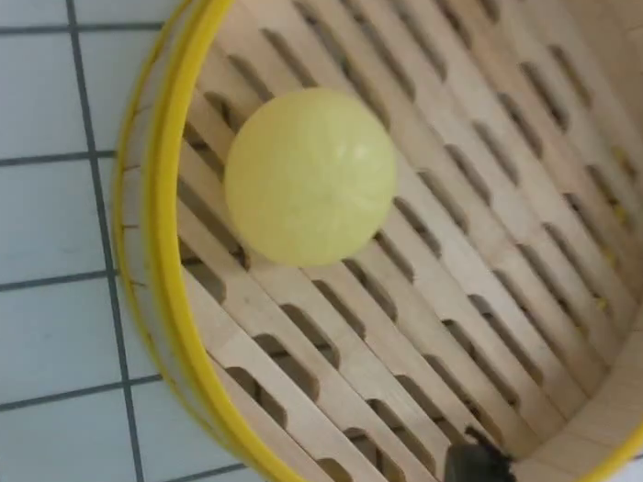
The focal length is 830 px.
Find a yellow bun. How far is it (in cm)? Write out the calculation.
Location: (312, 153)
Edge pixels: (310, 89), (310, 265)
Apparent size = 265 − 89 = 176 px
Real size ≈ 5.8 cm
Distance = focal length × real size / apparent size = 830 × 5.8 / 176 = 27.4 cm
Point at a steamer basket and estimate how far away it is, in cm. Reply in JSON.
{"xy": [516, 319], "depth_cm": 33.6}
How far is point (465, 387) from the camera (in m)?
0.326
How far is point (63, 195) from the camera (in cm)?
30.2
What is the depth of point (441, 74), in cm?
32.0
